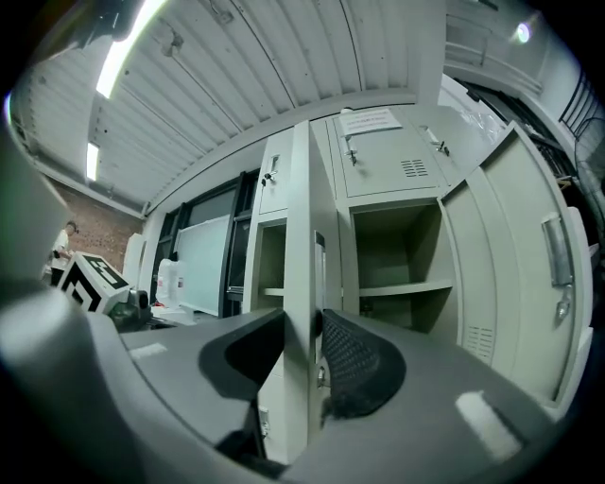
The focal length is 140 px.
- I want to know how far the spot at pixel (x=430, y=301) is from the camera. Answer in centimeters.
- 37.5 centimeters
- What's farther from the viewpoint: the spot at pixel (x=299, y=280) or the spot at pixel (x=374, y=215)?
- The spot at pixel (x=374, y=215)
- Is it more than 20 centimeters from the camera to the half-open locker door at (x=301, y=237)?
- No
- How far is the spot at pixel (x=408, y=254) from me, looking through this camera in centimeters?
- 58.0 centimeters
